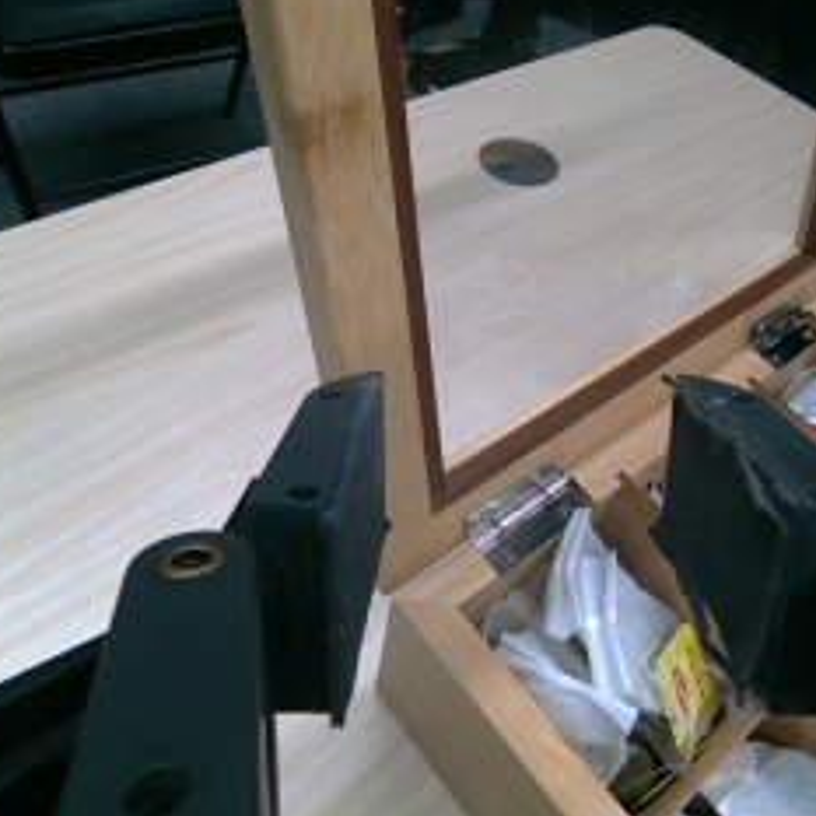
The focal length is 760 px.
Estimate depth: the lid near <555, 218>. Answer in cm. Roughly is fine. -> 19
What distance is the hinge near <520, 520> from the camera at? Answer in cm. Roughly is fine. -> 22
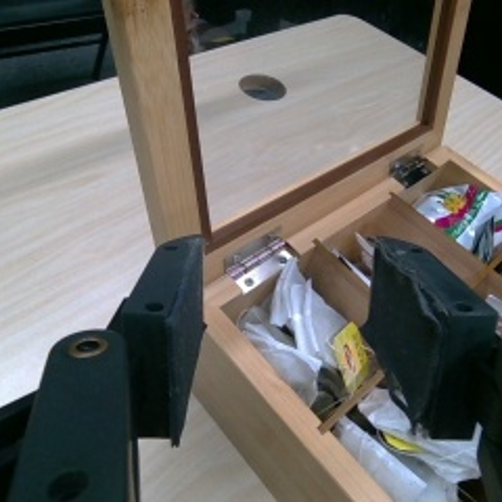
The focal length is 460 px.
Estimate depth: the yellow tag near <350, 354>. Answer in cm. Roughly is fine. -> 22
What distance is the lid near <275, 113> from the camera at? Answer in cm. Roughly is fine. -> 21
